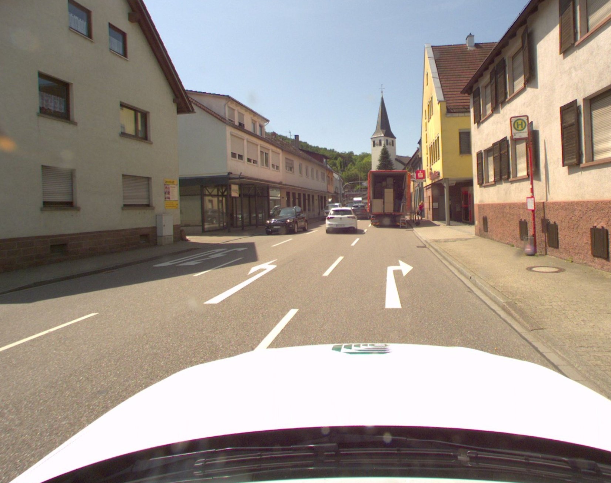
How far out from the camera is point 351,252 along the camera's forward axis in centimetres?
1192

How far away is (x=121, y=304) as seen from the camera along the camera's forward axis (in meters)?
6.80

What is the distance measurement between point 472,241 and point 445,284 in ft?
22.3

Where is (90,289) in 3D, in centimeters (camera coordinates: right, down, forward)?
(-456, 98, 870)

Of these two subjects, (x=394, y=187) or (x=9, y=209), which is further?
(x=394, y=187)

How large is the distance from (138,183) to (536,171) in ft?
50.8

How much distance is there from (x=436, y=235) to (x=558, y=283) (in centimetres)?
1121

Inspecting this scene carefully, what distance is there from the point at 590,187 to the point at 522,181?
11.4 feet

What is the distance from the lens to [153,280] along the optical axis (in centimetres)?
939

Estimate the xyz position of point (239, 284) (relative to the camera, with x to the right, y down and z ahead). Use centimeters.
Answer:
(-127, 83, 763)

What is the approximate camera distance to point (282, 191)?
33.7m

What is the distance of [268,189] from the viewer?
30409 mm

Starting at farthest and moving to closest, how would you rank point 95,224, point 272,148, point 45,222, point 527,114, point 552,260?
point 272,148 > point 95,224 > point 45,222 > point 527,114 > point 552,260

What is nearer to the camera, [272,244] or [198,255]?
[198,255]

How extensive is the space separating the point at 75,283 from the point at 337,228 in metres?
12.0

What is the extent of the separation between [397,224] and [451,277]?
17.3 metres

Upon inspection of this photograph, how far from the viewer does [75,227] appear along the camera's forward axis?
1361 cm

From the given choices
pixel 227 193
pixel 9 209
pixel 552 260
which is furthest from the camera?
pixel 227 193

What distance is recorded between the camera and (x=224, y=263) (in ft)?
37.1

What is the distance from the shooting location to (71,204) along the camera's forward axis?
44.4 ft

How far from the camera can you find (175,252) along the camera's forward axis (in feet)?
49.5

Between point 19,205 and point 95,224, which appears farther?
point 95,224

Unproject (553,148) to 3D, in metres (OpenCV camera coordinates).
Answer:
(6.21, -2.28, 8.04)
